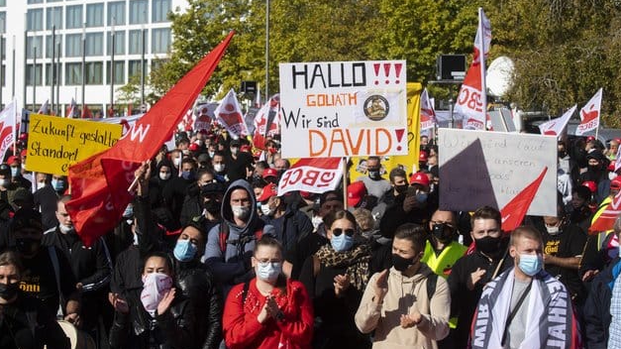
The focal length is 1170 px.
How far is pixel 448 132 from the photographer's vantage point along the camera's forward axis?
930cm

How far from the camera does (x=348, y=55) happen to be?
44.7 meters

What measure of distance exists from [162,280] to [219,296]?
1.41ft

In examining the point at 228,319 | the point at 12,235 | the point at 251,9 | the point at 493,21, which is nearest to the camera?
the point at 228,319

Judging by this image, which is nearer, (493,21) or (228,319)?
(228,319)

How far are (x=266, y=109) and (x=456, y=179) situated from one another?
16.6 m

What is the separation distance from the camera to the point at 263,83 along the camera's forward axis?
163 feet

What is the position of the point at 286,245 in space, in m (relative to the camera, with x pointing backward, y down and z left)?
(-9.92, 0.60, 0.20)

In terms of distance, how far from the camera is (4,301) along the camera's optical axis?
20.9 feet

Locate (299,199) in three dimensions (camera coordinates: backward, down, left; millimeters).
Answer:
(-12554, 270, 117)

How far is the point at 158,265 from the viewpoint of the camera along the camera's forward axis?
275 inches

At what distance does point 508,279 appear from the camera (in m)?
6.46

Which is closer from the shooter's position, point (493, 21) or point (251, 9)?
point (493, 21)

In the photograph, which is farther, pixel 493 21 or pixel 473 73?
pixel 493 21

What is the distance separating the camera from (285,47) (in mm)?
47222

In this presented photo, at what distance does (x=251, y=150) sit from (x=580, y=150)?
609cm

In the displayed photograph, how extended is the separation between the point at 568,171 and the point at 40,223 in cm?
923

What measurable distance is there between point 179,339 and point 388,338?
124cm

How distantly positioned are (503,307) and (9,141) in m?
13.0

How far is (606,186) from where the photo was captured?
46.9 feet

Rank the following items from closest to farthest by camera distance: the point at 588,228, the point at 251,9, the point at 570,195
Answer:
the point at 588,228
the point at 570,195
the point at 251,9

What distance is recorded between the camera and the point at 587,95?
2795 centimetres

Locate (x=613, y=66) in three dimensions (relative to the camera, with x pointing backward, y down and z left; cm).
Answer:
(-2585, -237, -667)
